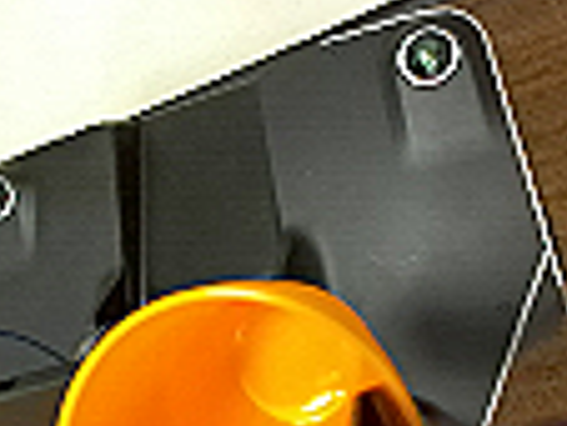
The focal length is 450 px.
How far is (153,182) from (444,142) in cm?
34.8

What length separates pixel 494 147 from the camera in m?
0.383

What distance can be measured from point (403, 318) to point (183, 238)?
0.882 ft

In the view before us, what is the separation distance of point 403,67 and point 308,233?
0.180 m

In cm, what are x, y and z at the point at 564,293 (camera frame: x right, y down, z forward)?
(23.3, 6.7, 35.8)

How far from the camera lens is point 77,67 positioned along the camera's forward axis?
0.849 m

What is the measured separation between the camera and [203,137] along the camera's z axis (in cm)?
55.0

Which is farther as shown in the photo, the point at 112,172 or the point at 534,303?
the point at 112,172

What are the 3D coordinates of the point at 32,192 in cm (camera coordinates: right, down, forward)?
(-31.0, -2.5, 59.0)

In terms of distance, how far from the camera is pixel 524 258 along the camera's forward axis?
0.360 m

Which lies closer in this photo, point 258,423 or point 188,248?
point 258,423

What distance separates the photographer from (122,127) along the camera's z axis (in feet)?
1.879

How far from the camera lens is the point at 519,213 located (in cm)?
36.9

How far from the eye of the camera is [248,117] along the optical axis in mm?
527

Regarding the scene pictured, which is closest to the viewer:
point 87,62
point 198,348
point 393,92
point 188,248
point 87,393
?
point 87,393

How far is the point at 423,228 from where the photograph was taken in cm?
39.7

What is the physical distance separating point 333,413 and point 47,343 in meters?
0.482

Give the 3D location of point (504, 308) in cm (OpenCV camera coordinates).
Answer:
(18.0, 7.8, 35.7)

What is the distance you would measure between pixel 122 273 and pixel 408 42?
38.5 cm

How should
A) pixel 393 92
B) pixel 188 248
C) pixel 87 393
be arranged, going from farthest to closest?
1. pixel 188 248
2. pixel 393 92
3. pixel 87 393

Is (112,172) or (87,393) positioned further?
(112,172)

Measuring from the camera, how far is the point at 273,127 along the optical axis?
0.467 metres

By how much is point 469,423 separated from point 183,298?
12.50 inches
